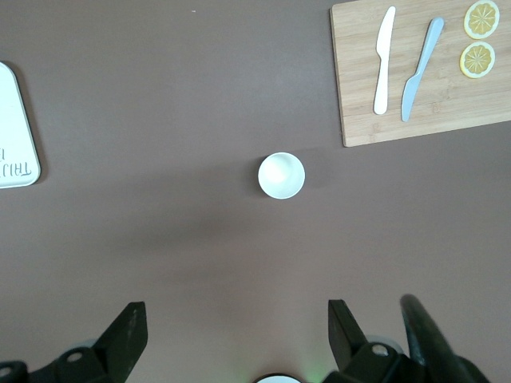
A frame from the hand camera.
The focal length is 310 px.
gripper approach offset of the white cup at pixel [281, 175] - 41.0cm
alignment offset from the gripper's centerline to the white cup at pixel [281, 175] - 5.9cm right / 4.3cm up
